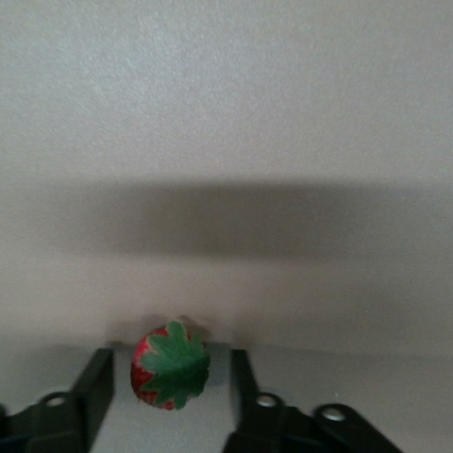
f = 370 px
Operator: width of the strawberry, in metres?
Robot: Around 0.030 m across.
Operator: What is the depth value of the strawberry, in metres?
Robot: Close to 0.137 m.
